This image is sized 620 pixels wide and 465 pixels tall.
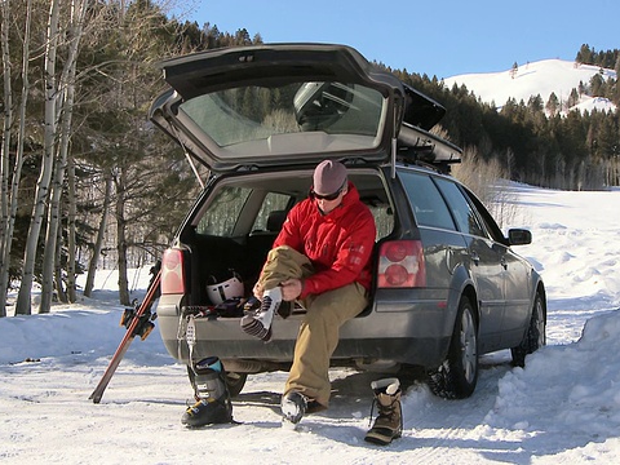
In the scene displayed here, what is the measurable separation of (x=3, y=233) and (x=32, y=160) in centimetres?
679

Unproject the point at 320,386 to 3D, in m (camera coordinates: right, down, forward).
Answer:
(0.06, 0.83, 3.86)

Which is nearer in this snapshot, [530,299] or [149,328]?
[149,328]

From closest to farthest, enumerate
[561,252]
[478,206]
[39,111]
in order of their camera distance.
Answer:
[478,206] < [39,111] < [561,252]

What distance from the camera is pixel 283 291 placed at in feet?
13.1

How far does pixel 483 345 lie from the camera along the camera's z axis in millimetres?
5359

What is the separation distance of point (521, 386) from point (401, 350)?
1154 mm

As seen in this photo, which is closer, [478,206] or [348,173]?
[348,173]

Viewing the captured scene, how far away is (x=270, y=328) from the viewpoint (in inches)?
171

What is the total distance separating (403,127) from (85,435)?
2858 millimetres

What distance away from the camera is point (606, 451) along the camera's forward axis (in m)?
3.55

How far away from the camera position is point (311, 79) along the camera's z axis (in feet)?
15.3

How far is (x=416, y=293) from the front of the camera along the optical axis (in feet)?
14.1

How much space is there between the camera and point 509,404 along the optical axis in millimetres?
4549

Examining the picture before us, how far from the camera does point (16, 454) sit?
361cm

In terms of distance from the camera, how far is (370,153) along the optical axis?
4711 millimetres

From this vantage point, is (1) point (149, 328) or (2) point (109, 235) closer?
(1) point (149, 328)

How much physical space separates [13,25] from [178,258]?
41.5ft

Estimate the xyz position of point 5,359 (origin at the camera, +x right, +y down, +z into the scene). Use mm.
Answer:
(-3452, 1444, 8024)

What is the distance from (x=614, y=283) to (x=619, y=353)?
621 inches

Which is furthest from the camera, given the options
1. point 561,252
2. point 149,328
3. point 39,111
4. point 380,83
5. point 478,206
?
point 561,252

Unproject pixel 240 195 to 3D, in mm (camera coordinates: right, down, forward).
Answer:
(-564, -300, 5812)

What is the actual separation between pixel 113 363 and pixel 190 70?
2.11 m
